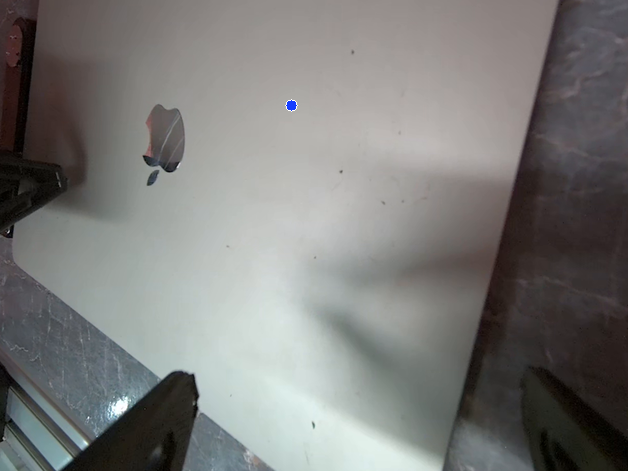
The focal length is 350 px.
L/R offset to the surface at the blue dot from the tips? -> For the surface at the blue dot: 2.4 cm to the left.
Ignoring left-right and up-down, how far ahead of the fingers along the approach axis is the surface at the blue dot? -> 7.0 cm.
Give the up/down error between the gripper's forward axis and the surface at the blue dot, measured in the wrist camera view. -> I'd say 5.7 cm up.
